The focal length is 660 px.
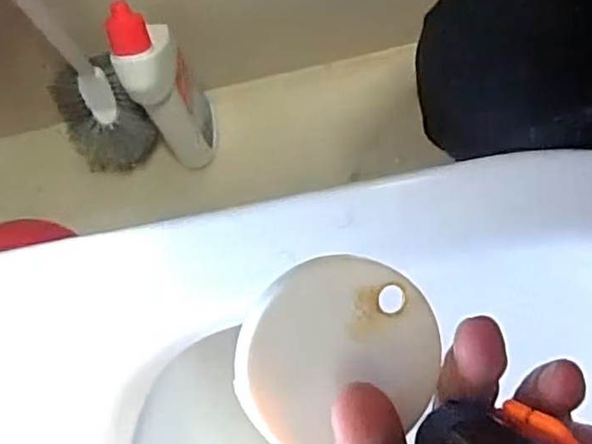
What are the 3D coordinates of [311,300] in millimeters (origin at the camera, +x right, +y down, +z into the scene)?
(5, 23, 191)

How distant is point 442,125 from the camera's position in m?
0.386

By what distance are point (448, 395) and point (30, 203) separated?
64.5 cm

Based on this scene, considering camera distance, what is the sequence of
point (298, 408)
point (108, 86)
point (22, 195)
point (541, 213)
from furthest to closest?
point (22, 195) → point (108, 86) → point (541, 213) → point (298, 408)

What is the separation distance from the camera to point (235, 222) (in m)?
0.315

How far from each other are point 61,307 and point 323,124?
49.0cm

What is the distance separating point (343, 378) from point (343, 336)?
1.2 centimetres

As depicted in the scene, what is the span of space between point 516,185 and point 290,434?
17.4 cm

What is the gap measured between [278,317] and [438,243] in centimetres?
13.9

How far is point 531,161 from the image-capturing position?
306 millimetres

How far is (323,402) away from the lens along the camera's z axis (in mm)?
193

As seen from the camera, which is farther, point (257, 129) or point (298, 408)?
point (257, 129)

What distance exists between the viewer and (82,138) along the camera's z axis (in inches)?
26.26

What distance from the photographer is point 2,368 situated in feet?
1.034

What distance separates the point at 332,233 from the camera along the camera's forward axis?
1.015 ft

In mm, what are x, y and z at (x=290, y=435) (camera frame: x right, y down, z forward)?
(-1, 61, 191)

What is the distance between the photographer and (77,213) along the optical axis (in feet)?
2.484

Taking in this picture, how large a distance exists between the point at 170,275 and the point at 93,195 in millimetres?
469

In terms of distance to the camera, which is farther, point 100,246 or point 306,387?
point 100,246

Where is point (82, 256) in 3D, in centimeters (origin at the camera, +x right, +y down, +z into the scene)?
(-9.8, 1.6, 31.8)

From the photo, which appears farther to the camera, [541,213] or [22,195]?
[22,195]

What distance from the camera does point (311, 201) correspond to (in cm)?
31.3

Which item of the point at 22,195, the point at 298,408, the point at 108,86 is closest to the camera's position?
the point at 298,408
